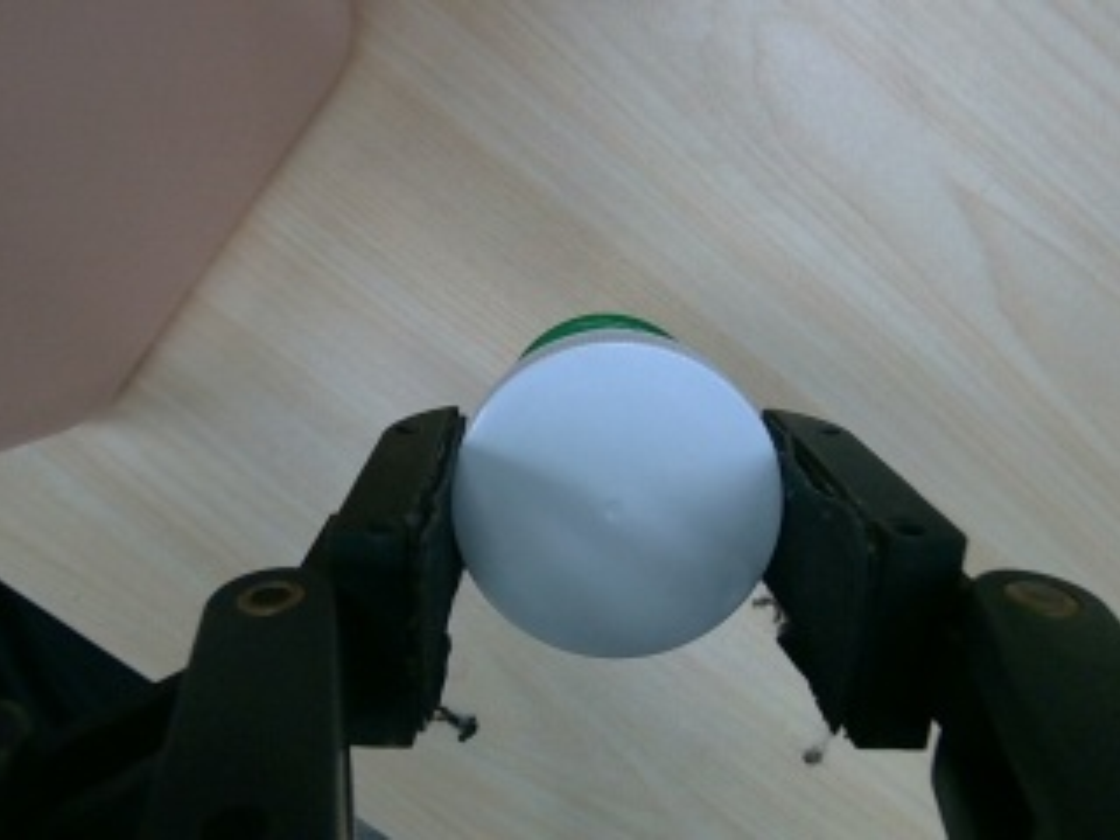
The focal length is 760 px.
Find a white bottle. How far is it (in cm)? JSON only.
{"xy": [614, 491], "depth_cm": 7.6}
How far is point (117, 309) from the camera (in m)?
0.17
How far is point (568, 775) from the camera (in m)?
0.24
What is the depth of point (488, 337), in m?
0.21
